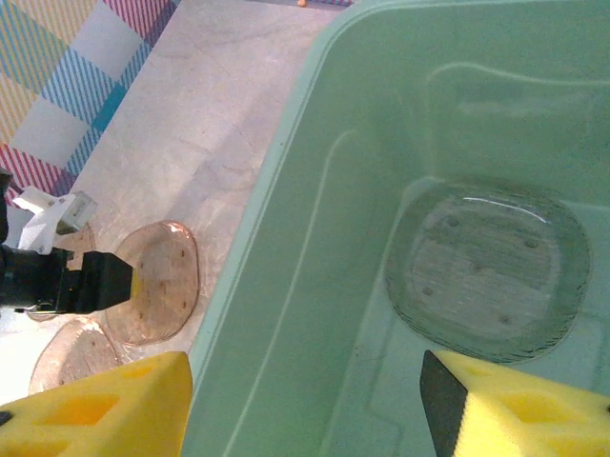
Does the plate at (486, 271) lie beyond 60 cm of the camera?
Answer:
No.
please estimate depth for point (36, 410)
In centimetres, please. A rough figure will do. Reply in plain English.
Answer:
Point (36, 410) is at a depth of 6 cm.
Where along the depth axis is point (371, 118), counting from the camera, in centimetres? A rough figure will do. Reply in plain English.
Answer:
Point (371, 118) sits 26 cm from the camera.
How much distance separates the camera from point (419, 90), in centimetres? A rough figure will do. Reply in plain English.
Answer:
The camera is separated from point (419, 90) by 25 cm.
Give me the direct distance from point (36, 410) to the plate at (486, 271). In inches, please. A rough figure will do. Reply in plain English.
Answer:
Going straight from point (36, 410) to the plate at (486, 271) covers 13 in.
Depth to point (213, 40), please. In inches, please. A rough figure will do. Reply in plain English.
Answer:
The z-distance from the camera to point (213, 40) is 21 in.
